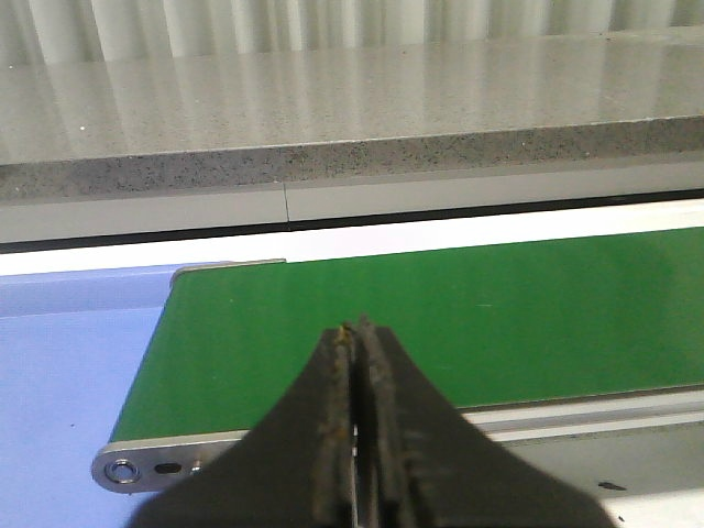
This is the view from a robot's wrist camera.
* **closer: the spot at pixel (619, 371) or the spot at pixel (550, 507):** spot at pixel (550, 507)
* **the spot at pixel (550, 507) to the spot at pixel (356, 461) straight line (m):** 0.054
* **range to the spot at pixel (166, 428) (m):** 0.248
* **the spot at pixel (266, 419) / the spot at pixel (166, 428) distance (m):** 0.192
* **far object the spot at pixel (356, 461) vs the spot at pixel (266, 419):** spot at pixel (356, 461)
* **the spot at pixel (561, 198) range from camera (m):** 0.579
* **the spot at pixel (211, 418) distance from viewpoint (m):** 0.252
